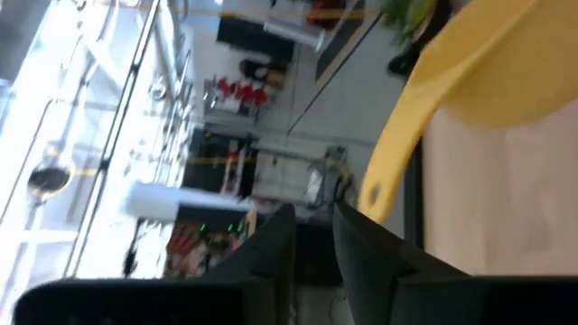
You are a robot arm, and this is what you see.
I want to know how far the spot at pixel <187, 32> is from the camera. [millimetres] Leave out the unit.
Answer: 4400
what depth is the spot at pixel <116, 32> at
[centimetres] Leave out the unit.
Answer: 334.5
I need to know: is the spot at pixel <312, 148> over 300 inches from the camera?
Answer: No
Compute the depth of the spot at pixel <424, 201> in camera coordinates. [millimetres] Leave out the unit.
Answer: 524
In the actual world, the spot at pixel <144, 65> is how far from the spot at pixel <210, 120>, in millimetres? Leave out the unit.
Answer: 1186
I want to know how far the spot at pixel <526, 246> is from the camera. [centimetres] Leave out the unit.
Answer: 34.0
